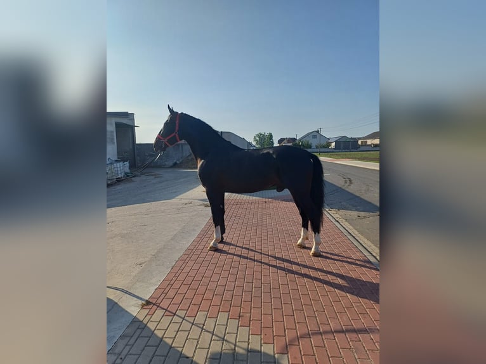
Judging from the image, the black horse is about 237 cm long.
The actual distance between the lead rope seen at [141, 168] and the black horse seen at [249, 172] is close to 180 cm.
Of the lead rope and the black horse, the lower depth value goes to the black horse.
